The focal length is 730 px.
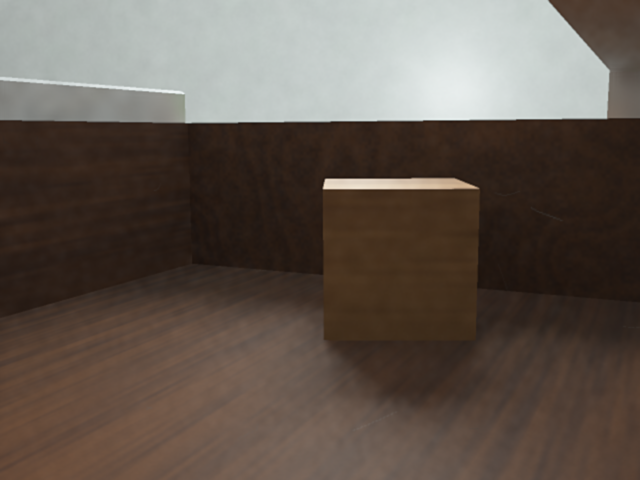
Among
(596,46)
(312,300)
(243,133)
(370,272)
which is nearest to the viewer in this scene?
(596,46)

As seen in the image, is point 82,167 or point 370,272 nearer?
point 370,272

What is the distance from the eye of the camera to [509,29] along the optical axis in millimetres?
2525

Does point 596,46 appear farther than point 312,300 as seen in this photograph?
No

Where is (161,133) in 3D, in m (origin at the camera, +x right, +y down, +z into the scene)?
(-0.058, -0.039, 0.266)

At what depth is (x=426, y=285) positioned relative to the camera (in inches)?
7.04

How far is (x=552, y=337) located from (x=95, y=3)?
2.943 metres

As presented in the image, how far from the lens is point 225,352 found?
6.77 inches

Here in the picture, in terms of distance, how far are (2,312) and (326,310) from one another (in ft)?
0.310

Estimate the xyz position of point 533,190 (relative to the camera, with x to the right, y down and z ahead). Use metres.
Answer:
(0.067, -0.016, 0.229)

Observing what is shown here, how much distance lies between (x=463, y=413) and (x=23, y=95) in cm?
16.1

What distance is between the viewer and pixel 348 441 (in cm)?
12.2

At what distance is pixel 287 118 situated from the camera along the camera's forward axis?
2728 mm

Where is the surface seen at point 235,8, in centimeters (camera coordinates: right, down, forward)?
(-31.5, -86.2, 270.7)

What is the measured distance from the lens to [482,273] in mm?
239

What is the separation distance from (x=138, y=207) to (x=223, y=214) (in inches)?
1.38

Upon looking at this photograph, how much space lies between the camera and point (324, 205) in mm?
177

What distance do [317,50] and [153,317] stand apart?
2.566m

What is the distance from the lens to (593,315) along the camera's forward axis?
0.205m

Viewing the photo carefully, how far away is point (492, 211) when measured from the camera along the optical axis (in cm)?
23.5

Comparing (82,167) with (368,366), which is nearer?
(368,366)

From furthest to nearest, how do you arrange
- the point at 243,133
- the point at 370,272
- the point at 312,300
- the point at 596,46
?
the point at 243,133, the point at 312,300, the point at 370,272, the point at 596,46

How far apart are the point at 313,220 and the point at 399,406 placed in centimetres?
13.2
